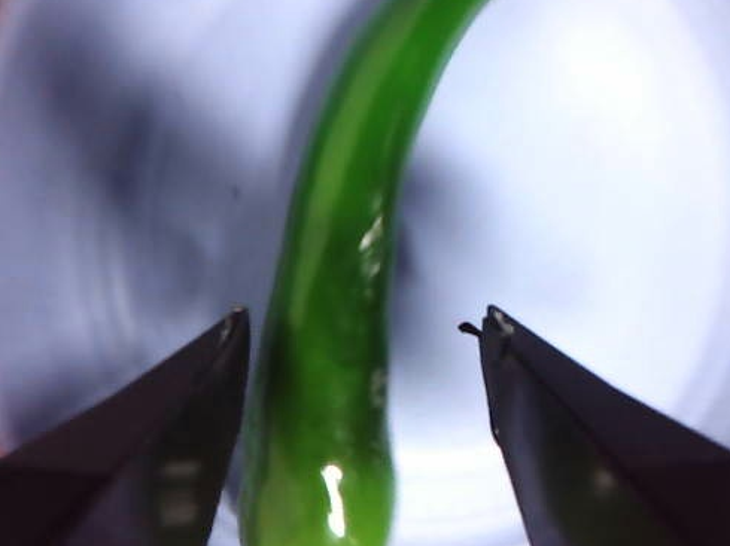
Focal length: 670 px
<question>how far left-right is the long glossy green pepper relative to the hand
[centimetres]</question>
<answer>0.9 centimetres to the left</answer>
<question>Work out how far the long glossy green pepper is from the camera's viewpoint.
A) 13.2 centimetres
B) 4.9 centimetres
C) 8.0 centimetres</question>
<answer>A</answer>
